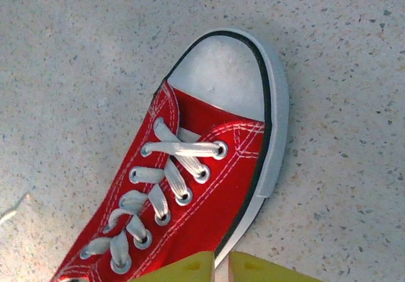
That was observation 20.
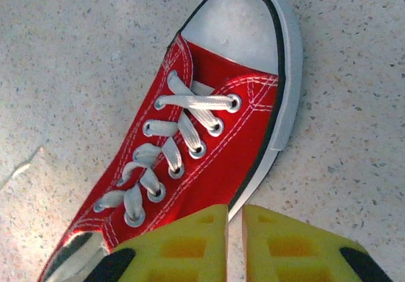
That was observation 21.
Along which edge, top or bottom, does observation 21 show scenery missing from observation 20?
Bottom.

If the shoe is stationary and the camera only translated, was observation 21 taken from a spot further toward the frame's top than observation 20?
No.

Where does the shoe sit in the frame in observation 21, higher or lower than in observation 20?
Higher.

